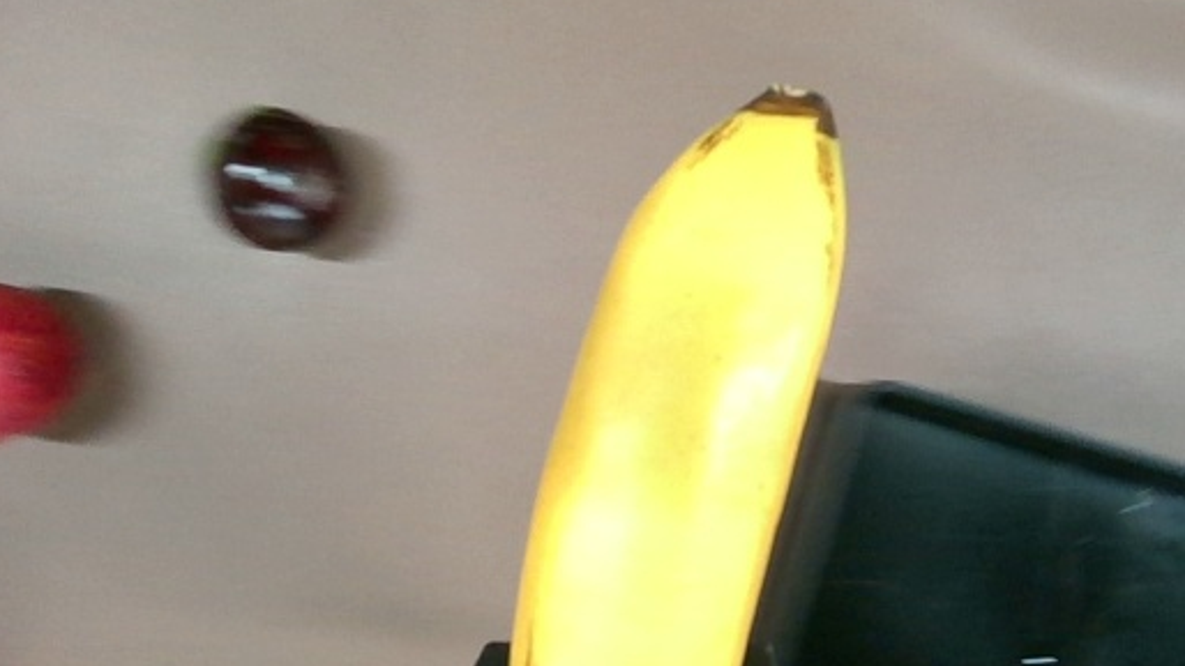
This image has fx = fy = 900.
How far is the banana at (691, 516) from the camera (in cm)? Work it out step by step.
Real span: about 3.3 cm
Edges: (540, 485), (775, 534)
Span in the image = sqrt((775 - 540)^2 + (534 - 485)^2) = 240 px
Depth = focal length * real span / span in the image = 900 * 3.3 / 240 = 12.4 cm
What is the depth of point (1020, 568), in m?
0.452
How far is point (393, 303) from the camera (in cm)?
42.9
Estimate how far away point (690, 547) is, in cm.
11.9
